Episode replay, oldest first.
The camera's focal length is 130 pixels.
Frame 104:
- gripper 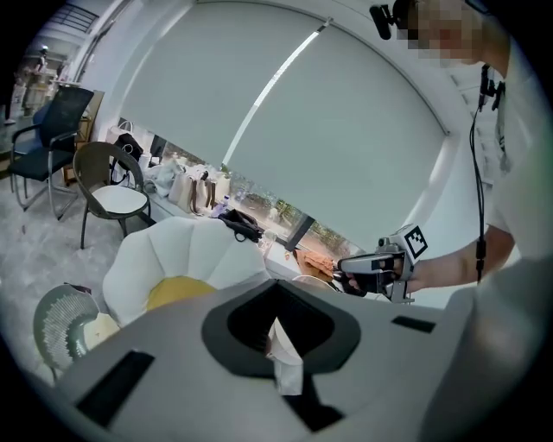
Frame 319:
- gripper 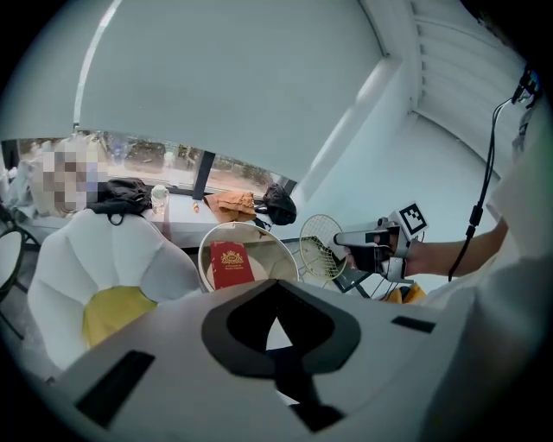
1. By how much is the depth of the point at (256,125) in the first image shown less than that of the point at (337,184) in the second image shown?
60.0cm
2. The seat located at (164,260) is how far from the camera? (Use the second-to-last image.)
approximately 54.3cm
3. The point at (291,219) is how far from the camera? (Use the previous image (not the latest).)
approximately 137.5cm
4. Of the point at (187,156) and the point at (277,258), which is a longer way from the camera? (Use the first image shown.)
the point at (187,156)
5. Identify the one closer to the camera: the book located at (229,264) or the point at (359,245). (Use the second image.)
the point at (359,245)
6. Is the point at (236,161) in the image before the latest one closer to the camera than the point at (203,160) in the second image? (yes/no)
no
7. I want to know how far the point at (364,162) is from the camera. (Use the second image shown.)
approximately 143.3cm
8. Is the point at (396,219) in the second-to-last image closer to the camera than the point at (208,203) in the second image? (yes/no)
no
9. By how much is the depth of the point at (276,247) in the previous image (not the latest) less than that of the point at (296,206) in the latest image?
25.8cm
